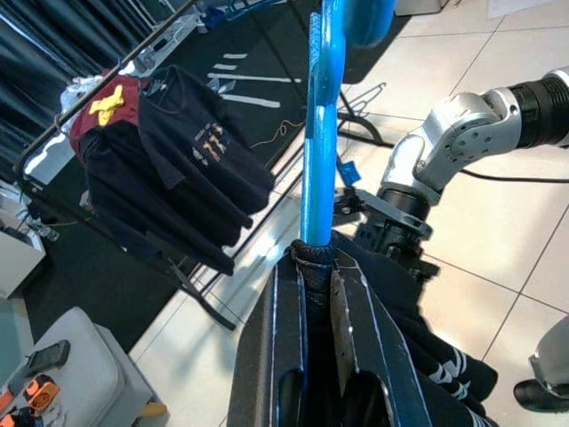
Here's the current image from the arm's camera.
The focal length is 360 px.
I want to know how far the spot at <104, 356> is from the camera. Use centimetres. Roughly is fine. 112
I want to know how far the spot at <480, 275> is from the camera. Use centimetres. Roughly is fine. 110
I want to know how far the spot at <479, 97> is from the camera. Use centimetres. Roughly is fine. 37
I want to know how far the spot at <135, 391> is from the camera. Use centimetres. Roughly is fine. 112
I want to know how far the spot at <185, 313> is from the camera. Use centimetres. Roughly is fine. 148
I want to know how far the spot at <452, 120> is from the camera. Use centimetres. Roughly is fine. 36
